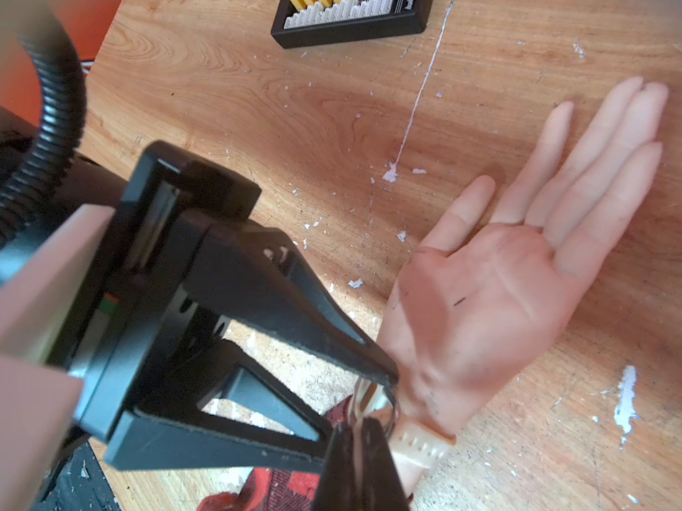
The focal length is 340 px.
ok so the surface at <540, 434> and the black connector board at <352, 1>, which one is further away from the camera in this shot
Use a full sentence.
Between the surface at <540, 434> and the black connector board at <352, 1>, the one lying at greater depth is the black connector board at <352, 1>.
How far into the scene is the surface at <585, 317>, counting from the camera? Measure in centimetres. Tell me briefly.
The surface at <585, 317> sits 16.6 cm from the camera.
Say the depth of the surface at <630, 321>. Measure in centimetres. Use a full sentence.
The distance from the camera to the surface at <630, 321> is 15.7 cm.
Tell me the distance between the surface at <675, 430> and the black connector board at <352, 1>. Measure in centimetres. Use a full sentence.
The 3D distance between the surface at <675, 430> and the black connector board at <352, 1> comes to 32.2 cm.
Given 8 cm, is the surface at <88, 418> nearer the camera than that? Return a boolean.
false
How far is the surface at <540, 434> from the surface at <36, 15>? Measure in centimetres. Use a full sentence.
The distance of the surface at <540, 434> from the surface at <36, 15> is about 23.7 cm.
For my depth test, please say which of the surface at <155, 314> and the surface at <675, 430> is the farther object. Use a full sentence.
Between the surface at <675, 430> and the surface at <155, 314>, the one that lies farther from the camera is the surface at <675, 430>.
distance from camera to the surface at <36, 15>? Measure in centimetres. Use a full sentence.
The surface at <36, 15> appears at a camera distance of 8.4 cm.
